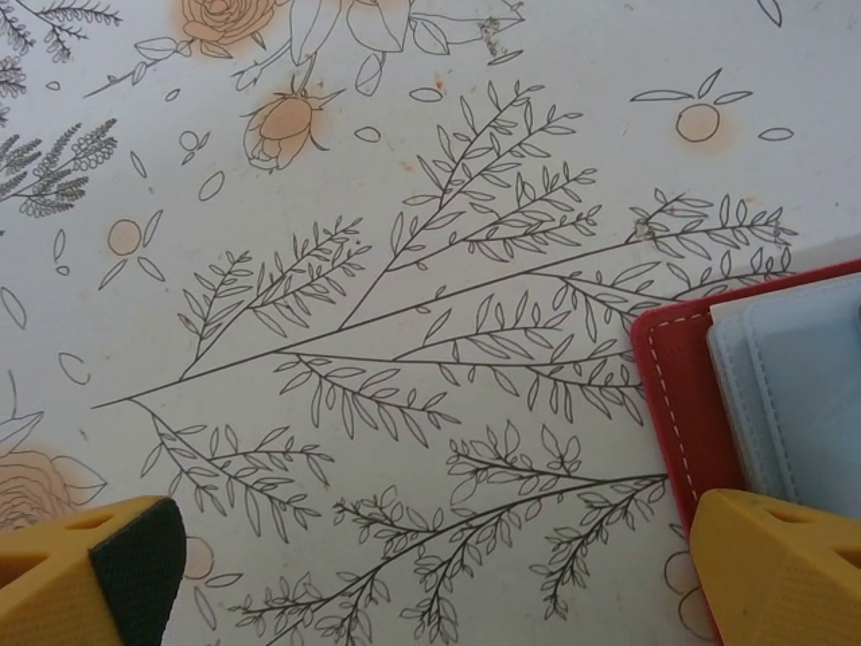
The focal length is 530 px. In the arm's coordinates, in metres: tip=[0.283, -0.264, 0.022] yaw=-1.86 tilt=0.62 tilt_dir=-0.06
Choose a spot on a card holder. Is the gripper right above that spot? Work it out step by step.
Card holder: pixel (787, 355)
Where the gripper would land: (447, 505)
Offset right in the image ≈ 0.063 m
Offset up in the image ≈ 0.027 m
Image right, in the arm's axes = (cos(yaw), sin(yaw)) = (cos(-1.86), sin(-1.86)) = (-0.285, -0.958)
Image up, in the arm's axes = (-sin(yaw), cos(yaw)) = (0.958, -0.285)
Move = offset right × image right + offset up × image up = 0.063 × (-0.285, -0.958) + 0.027 × (0.958, -0.285) = (0.008, -0.068) m
Target = tip + move = (0.283, -0.264) + (0.008, -0.068) = (0.291, -0.332) m
Length of the move = √(0.008² + (-0.068)²) = 0.068 m
Lined up (within 0.02 m)? 0.068 ≥ 0.02, so no
